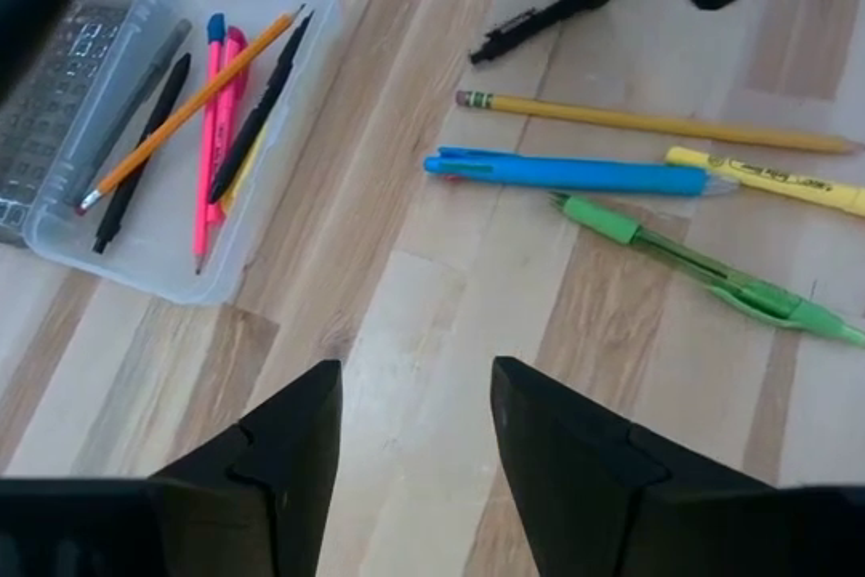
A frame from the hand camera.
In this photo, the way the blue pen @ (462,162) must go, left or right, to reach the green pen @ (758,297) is right.
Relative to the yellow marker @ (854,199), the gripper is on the left.
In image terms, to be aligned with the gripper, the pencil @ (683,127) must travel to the left.
